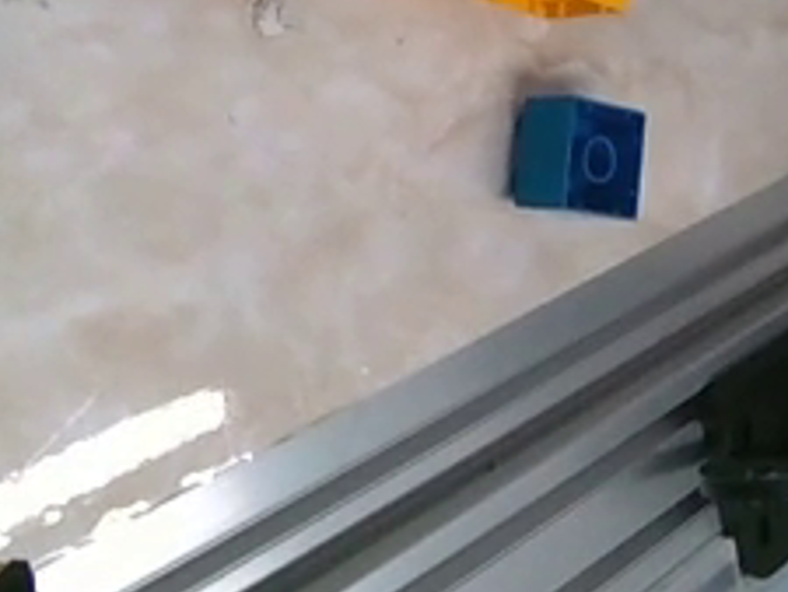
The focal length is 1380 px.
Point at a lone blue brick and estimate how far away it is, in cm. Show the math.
Position in the image: (579, 152)
Endpoints: (509, 147), (641, 162)
Size in pixels = √((641 - 509)² + (162 - 147)²) = 133 px
Real size ≈ 3.9 cm
Distance from the camera = focal length · real size / size in pixels = 1380 · 3.9 / 133 = 40.5 cm
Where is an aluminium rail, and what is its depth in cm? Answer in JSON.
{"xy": [541, 509], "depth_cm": 40.3}
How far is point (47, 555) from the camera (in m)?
0.297
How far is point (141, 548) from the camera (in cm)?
31.3
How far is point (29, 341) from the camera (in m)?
0.295
